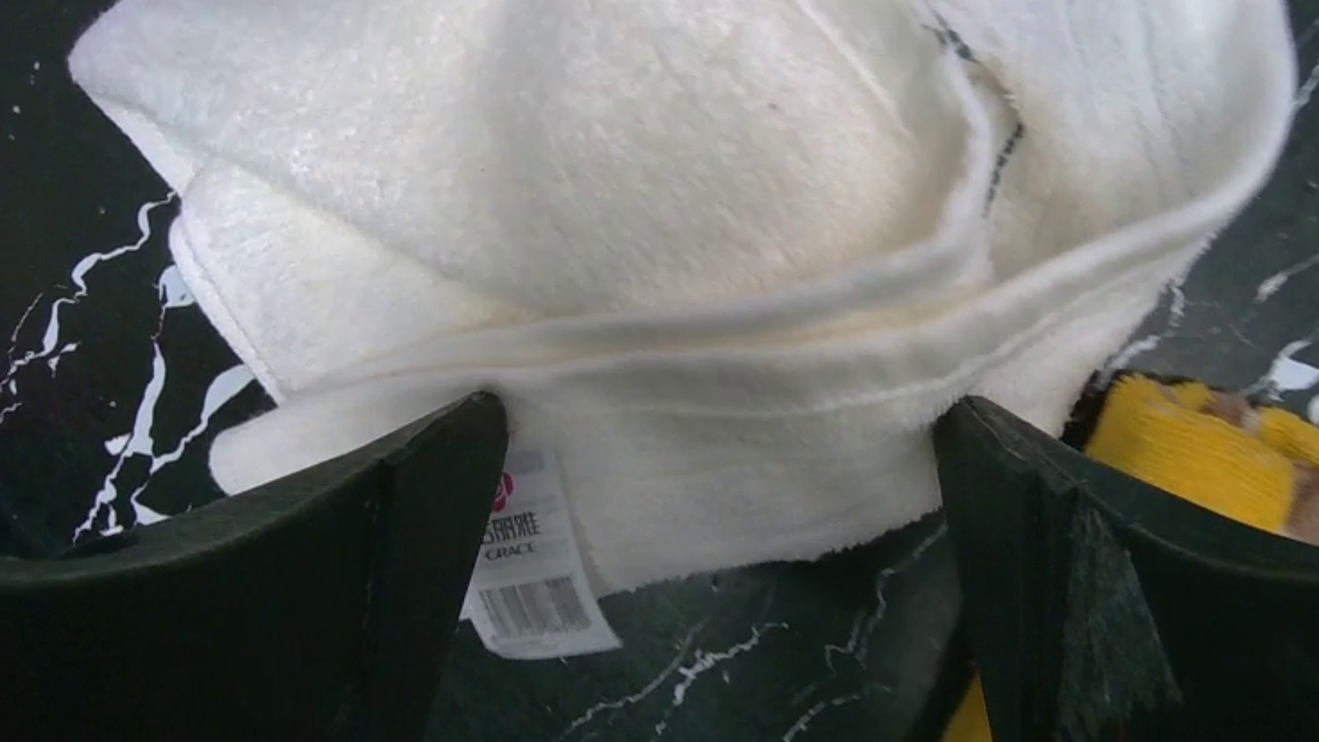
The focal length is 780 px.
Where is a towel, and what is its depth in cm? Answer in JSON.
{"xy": [683, 169], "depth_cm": 13.9}
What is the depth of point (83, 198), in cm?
19.3
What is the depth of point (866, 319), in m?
0.135
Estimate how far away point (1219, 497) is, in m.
0.137
